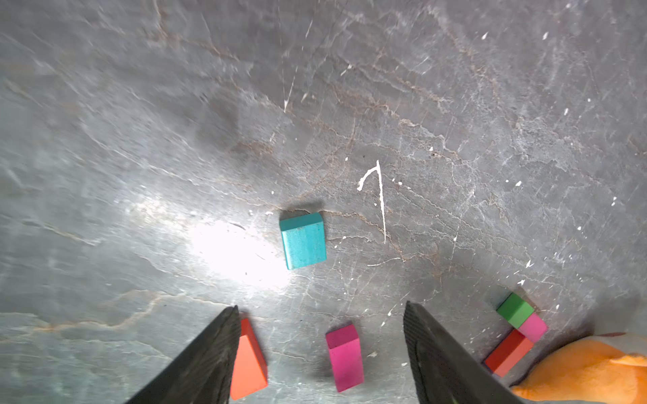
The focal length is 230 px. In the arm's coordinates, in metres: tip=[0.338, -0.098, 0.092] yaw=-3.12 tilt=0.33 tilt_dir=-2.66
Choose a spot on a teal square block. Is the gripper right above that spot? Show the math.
Teal square block: at (303, 240)
Where the gripper would land: (295, 243)
Error right in the picture: about 0.006 m
Error up in the picture: about 0.001 m
Picture right, in the arm's axes = (cos(yaw), sin(yaw)) = (cos(-3.12), sin(-3.12)) = (-1.000, -0.022)
Picture up, in the arm's axes = (-sin(yaw), cos(yaw)) = (0.022, -1.000)
Move = error right * picture right + error up * picture up = 0.006 * (-1.000, -0.022) + 0.001 * (0.022, -1.000) = (-0.006, -0.001) m
New position = tip + move = (0.338, -0.098) + (-0.006, -0.001) = (0.332, -0.099) m
Length of the move = sqrt((-0.006)^2 + (-0.001)^2) = 0.006 m
Lined up (within 0.02 m)? 0.006 < 0.02, so yes
